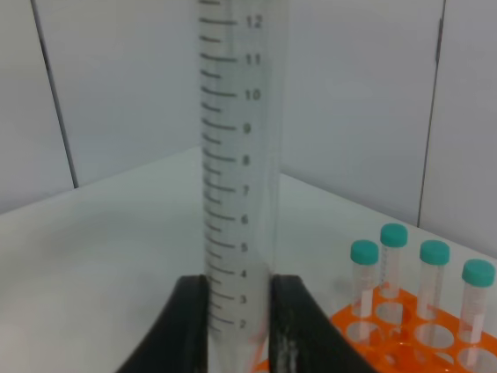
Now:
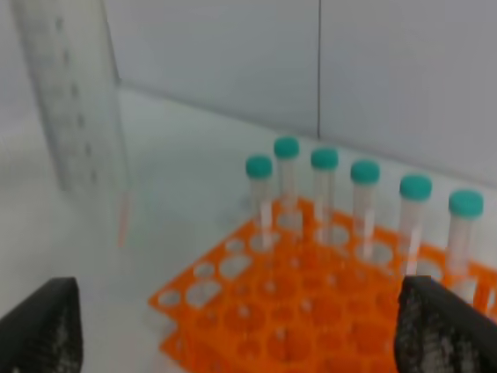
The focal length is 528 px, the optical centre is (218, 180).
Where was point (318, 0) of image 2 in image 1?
[434, 90]
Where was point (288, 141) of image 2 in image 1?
[397, 229]
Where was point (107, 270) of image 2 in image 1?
hidden
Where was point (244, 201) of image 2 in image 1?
[336, 281]
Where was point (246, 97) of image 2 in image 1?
[346, 174]
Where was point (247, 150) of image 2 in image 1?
[343, 228]
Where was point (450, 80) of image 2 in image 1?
out of view
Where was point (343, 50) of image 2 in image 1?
[455, 141]
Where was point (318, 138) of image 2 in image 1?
[418, 224]
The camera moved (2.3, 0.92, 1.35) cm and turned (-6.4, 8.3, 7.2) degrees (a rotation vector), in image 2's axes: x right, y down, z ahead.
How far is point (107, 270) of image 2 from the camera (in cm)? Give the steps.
In image 1: hidden, so can't triangulate
Estimated depth ≈ 49.5 cm
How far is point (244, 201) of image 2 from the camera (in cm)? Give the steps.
In image 1: (336, 281)
Lens distortion: small
Corrected for the turn = (336, 281) rotated by (6.4, -8.3, -7.2) degrees = (264, 209)
Shift in x = 264 - 244 = 20 px
Pixels from centre = 264 - 218 = 46 px
Depth = (focal length · move right - pixels from centre · move ahead) / shift = (528 · 2.3 - 46 · 1.35) / 20 = (1214.4 - 62.1) / 20 = 1152.3 / 20 = 57.6 cm
